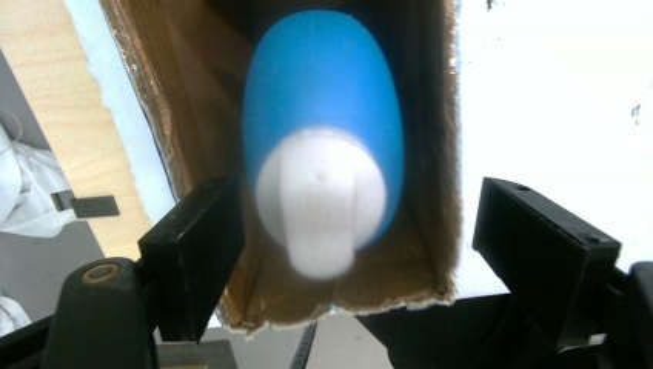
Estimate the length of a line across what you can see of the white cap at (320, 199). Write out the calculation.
Real size ≈ 3.0 cm
Edge pixels: (279, 241), (367, 153)
Size in the image = sqrt((367 - 279)^2 + (241 - 153)^2) = 124 px
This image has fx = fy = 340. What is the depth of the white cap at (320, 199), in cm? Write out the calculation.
Depth = focal length * real size / size in the image = 340 * 3.0 / 124 = 8.2 cm
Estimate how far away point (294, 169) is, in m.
0.077
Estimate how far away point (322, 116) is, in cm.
7.5
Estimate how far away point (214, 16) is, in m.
0.169
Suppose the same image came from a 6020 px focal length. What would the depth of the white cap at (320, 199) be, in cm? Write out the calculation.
Depth = focal length * real size / size in the image = 6020 * 3.0 / 124 = 145.6 cm
